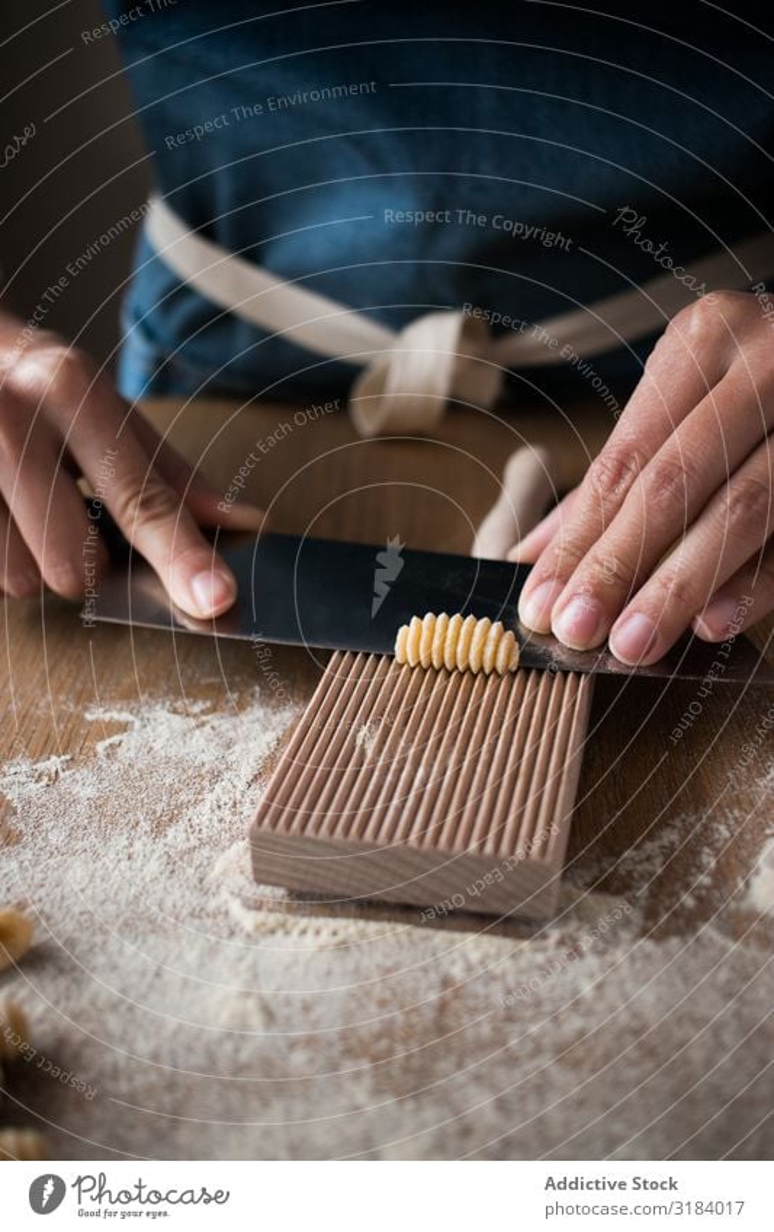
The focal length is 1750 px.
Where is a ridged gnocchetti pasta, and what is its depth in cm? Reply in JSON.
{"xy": [458, 645], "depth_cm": 45.5}
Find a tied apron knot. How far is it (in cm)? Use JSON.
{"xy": [426, 376], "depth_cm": 59.7}
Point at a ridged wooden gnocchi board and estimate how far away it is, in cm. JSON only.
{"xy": [426, 787], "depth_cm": 41.6}
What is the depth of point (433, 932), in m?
0.406
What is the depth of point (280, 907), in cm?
41.4
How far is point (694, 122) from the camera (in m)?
0.549
